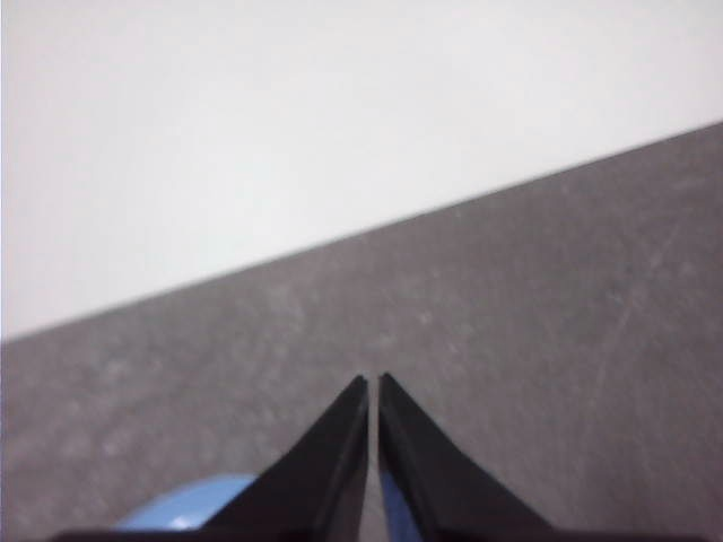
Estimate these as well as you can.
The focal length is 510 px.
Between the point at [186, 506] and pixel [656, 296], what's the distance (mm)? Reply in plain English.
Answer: The segment joining the point at [186, 506] and pixel [656, 296] has a length of 395mm.
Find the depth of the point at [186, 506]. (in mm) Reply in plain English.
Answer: In this image, the depth of the point at [186, 506] is roughly 363mm.
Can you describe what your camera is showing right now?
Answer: A blurry, tilted view shows a dark grey-brown speckled surface against a pale background, with dark gripper fingers at the bottom and a light blue rounded object partly in view at the lower left.
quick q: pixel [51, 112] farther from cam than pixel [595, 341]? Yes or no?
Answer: Yes.
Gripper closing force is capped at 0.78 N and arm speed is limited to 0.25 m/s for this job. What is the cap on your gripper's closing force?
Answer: 0.78 N
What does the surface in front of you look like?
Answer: Dark grey-brown and speckled
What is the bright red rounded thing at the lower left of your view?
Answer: It's light blue, not red.
